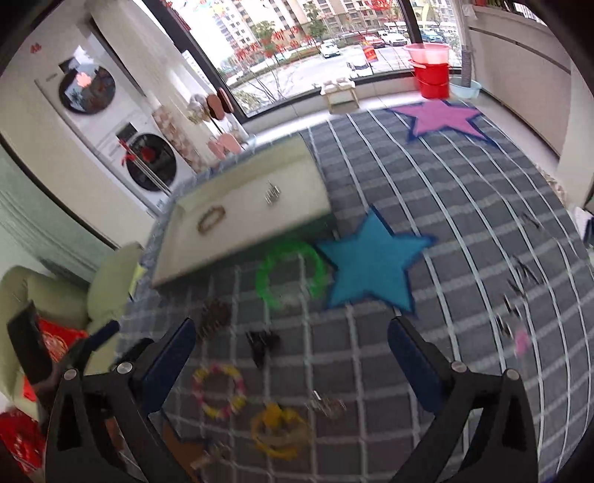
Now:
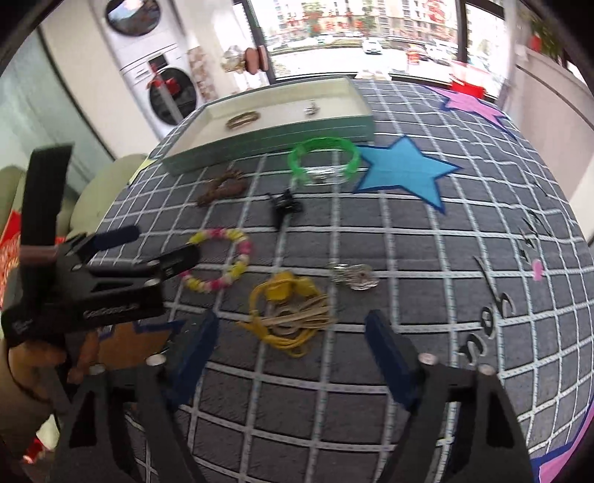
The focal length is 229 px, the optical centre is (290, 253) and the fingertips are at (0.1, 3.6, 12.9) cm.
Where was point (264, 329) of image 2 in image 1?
[267, 446]
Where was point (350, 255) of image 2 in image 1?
[324, 383]
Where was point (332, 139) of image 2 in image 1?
[295, 244]
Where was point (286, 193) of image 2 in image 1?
[259, 335]
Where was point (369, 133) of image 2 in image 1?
[331, 224]
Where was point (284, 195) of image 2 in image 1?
[258, 336]
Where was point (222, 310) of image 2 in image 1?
[236, 429]
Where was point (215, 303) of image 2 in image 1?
[230, 424]
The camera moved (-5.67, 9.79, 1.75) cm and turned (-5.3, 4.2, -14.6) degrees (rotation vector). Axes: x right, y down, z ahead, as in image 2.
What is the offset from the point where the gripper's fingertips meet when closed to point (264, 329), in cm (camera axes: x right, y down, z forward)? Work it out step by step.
Match in image 1: (267, 446)
Lens distortion: too large to triangulate
Depth ≈ 14.2 cm
Right of the camera ≈ -1.7 cm
Down from the camera ≈ 4.9 cm
Offset = (right, down, depth) − fingertips = (-1.7, 4.9, 14.2) − (0.1, 3.6, 12.9) = (-1.8, 1.3, 1.3) cm
Is that point where the fingertips would close? maybe
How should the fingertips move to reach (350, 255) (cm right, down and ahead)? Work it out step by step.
Match in image 1: (324, 383)
Lens distortion: too large to triangulate
Depth ≈ 16.7 cm
Right of the camera = (x − centre x) × depth ÷ focal length = (350 − 290) × 16.7 ÷ 229 = 4.4 cm
Down from the camera = (y − centre y) × depth ÷ focal length = (255 − 253) × 16.7 ÷ 229 = 0.1 cm
Offset = (right, down, depth) − fingertips = (4.4, 0.1, 16.7) − (0.1, 3.6, 12.9) = (4.3, -3.5, 3.8) cm
Is that point where the fingertips would close? no
